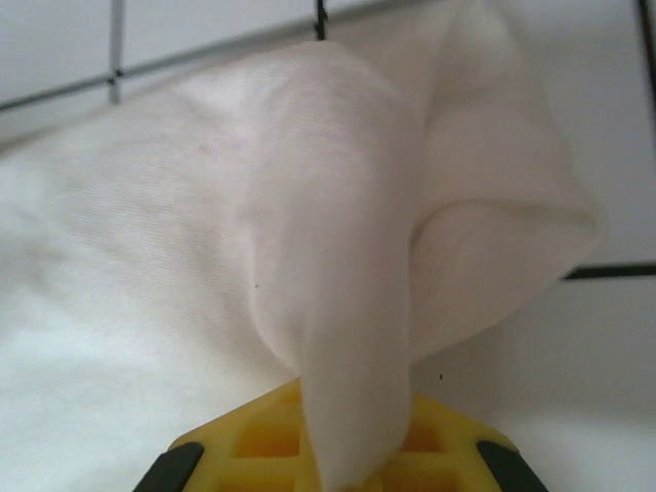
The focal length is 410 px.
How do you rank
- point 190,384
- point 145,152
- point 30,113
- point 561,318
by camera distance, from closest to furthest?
point 561,318 → point 190,384 → point 145,152 → point 30,113

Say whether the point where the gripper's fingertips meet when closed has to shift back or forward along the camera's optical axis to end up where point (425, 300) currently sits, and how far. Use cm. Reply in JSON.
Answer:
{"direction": "forward", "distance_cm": 2.4}

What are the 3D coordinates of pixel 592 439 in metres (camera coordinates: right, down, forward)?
(0.072, 0.051, 0.108)

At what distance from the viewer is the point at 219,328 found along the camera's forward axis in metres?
0.13

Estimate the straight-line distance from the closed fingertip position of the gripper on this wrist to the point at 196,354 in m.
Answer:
0.06

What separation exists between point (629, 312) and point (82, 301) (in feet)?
0.59

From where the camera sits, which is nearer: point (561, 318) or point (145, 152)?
point (561, 318)

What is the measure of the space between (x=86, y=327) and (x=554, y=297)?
6.33 inches

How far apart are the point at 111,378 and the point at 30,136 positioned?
13.1cm

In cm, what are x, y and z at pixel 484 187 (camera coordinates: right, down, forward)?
(4.6, -1.9, 11.9)

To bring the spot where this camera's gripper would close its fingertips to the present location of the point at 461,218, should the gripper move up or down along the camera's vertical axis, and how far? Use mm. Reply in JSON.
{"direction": "up", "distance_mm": 44}

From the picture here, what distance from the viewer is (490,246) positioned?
4.56 inches

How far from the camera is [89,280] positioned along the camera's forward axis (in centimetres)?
15.4

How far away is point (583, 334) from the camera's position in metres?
0.11

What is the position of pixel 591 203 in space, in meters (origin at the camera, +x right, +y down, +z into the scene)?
(0.075, -0.013, 0.114)

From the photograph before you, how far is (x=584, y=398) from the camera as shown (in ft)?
0.36

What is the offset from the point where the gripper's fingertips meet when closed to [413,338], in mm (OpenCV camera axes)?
(23, -9, 23)

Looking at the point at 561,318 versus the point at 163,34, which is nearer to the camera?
the point at 561,318

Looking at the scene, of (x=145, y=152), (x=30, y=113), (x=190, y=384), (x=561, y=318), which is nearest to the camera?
(x=561, y=318)

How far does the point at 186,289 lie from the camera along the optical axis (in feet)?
0.46

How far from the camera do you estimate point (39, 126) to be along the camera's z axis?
195mm

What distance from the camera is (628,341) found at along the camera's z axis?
0.11m

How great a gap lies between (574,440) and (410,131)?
10.0cm

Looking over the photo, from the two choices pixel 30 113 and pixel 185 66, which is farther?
pixel 30 113

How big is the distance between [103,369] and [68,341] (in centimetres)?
1.9

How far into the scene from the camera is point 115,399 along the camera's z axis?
0.15 meters

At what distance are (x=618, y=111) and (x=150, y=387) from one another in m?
0.17
